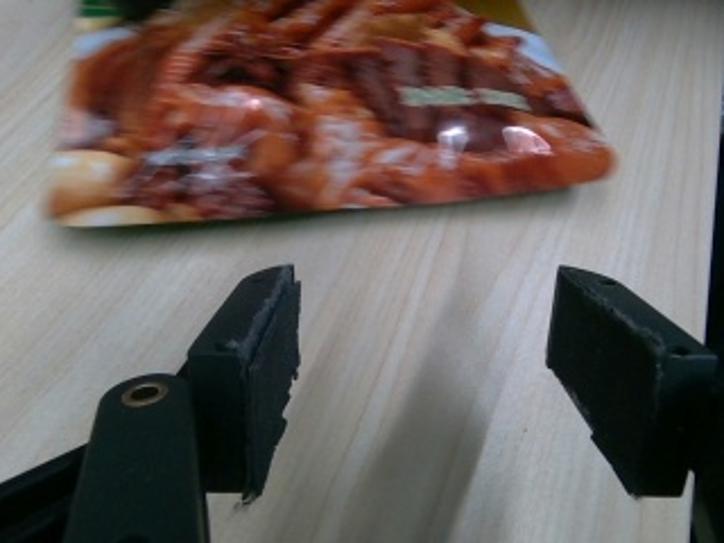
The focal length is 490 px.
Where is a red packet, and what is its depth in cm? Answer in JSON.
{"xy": [333, 111], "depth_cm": 15.1}
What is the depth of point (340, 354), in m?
0.127
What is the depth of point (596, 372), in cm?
8.3
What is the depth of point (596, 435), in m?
0.083
